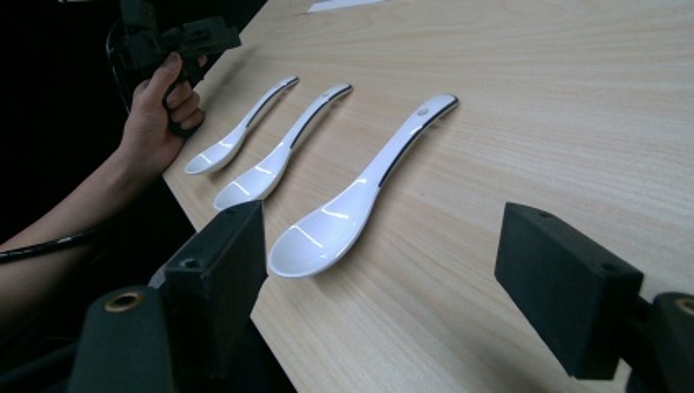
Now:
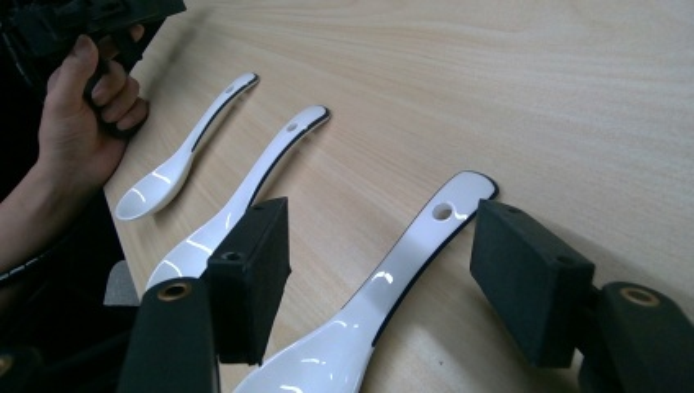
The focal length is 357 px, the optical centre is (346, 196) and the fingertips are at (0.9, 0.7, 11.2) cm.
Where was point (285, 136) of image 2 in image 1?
[320, 99]
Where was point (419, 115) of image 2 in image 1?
[412, 76]
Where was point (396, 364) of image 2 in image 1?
[394, 203]
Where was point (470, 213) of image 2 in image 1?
[439, 110]
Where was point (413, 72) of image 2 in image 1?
[408, 55]
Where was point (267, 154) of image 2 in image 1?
[304, 115]
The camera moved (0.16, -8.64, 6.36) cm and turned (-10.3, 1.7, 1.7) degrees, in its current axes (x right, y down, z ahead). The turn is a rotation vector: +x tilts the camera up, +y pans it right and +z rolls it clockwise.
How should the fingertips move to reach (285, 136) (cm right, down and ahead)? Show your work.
Same point in image 1: (320, 99)
Lens distortion: small
Without the rotation = (320, 99) rotated by (10.3, -1.7, -1.7) degrees = (303, 26)
Parallax in y = 26 - 136 = -110 px
Pixels from centre = 26 - 196 = -170 px
Depth = (focal length * move down - pixels from centre * move ahead) / parallax = (357 * (-8.64) - (-170) * 6.36) / (-110) = (-3084.48 - (-1081.2)) / (-110) = -2003.28 / (-110) = 18.2 cm
Right of the camera = (x - centre x) * depth / focal length = (285 - 346) * 18.2 / 357 = -3.1 cm
Down from the camera = (y - centre y) * depth / focal length = (136 - 196) * 18.2 / 357 = -3.1 cm
From the fingertips = (right, down, depth) - fingertips = (-3.1, -3.1, 18.2) - (0.9, 0.7, 11.2) = (-4.0, -3.8, 7.0) cm
Would closing now pinch that exact spot? no
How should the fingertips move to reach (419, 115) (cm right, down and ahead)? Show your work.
Same point in image 1: (412, 76)
Lens distortion: small
Without the rotation = (412, 76) rotated by (10.3, -1.7, -1.7) degrees = (401, -2)
Parallax in y = -2 - 115 = -117 px
Pixels from centre = -2 - 196 = -198 px
Depth = (focal length * move down - pixels from centre * move ahead) / parallax = (357 * (-8.64) - (-198) * 6.36) / (-117) = (-3084.48 - (-1259.28)) / (-117) = -1825.2 / (-117) = 15.6 cm
Right of the camera = (x - centre x) * depth / focal length = (419 - 346) * 15.6 / 357 = 3.2 cm
Down from the camera = (y - centre y) * depth / focal length = (115 - 196) * 15.6 / 357 = -3.5 cm
From the fingertips = (right, down, depth) - fingertips = (3.2, -3.5, 15.6) - (0.9, 0.7, 11.2) = (2.3, -4.2, 4.4) cm
Would closing now pinch that exact spot? no
